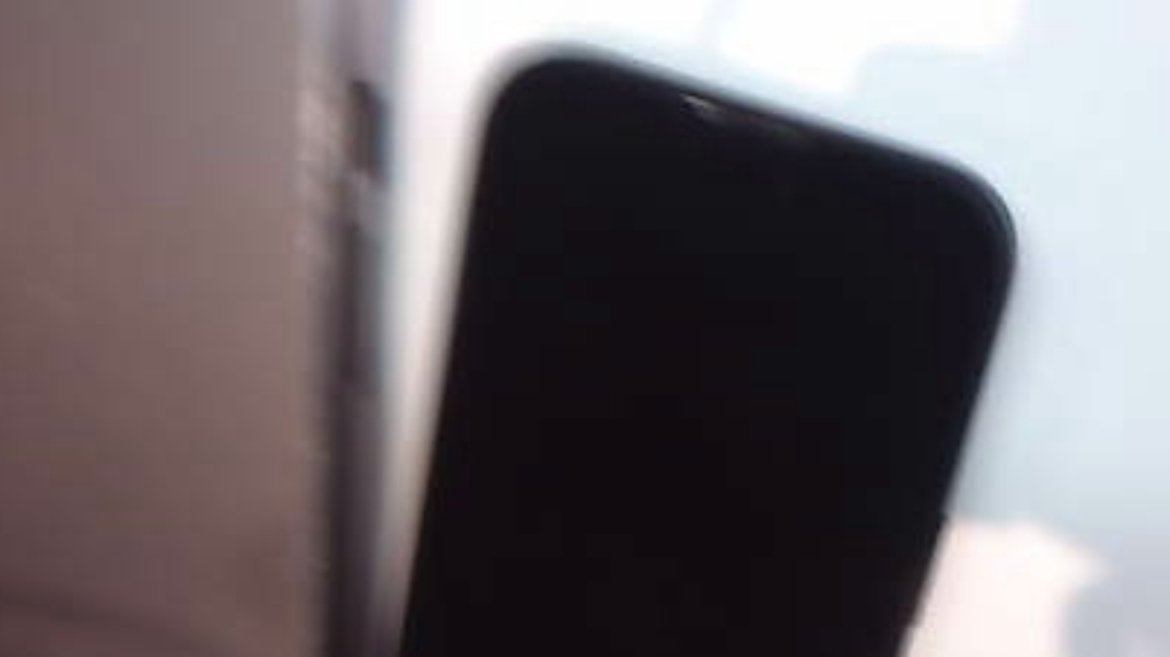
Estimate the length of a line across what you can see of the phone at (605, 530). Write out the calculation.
Real span ~ 8.0 cm
Edges: (427, 499), (921, 585)
Apparent span = sqrt((921 - 427)**2 + (585 - 499)**2) = 501 px
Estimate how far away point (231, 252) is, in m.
0.204
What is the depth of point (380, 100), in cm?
19.6
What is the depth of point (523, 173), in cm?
19.3
